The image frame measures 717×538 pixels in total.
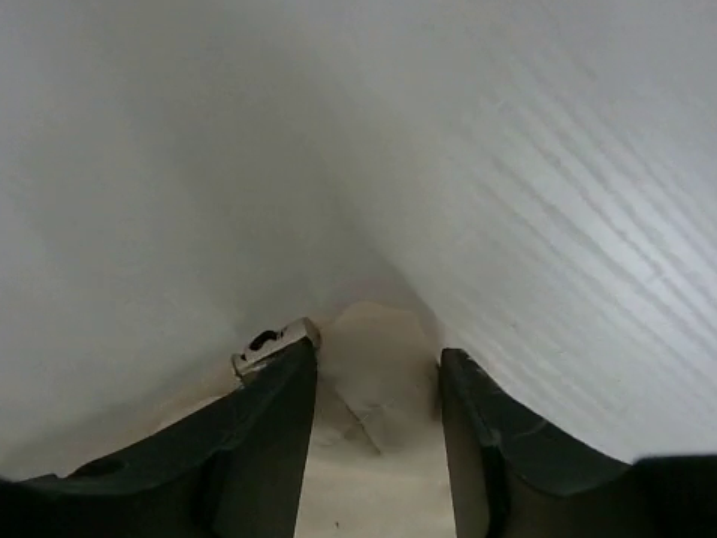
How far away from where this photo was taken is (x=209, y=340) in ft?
0.521

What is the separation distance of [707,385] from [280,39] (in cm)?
14.1

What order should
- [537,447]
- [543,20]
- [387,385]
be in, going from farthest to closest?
[387,385], [543,20], [537,447]

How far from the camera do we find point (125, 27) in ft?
0.454

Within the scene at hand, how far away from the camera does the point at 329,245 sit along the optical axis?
149mm

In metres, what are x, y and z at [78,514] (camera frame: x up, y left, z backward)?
(-0.018, 0.021, -0.045)

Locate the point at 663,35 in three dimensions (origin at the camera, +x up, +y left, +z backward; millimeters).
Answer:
(53, -69, -129)

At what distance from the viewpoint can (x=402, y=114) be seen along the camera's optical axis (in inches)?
5.44

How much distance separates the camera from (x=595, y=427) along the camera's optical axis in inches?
6.21

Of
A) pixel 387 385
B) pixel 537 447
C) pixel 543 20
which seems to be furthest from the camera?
pixel 387 385

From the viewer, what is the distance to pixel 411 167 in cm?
14.2

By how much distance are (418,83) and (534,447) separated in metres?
0.088

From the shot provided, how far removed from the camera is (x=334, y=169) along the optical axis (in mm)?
143

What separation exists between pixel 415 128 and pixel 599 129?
4.3 cm

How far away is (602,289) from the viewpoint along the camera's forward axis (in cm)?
14.7

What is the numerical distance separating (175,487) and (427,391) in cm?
9.9

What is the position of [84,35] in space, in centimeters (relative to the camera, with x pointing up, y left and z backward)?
(5.3, 6.2, -14.0)

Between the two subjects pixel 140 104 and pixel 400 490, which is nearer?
pixel 140 104

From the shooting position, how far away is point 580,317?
0.489 ft

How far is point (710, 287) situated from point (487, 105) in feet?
0.245

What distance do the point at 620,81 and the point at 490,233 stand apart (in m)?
0.046

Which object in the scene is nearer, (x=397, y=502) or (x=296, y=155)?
(x=296, y=155)
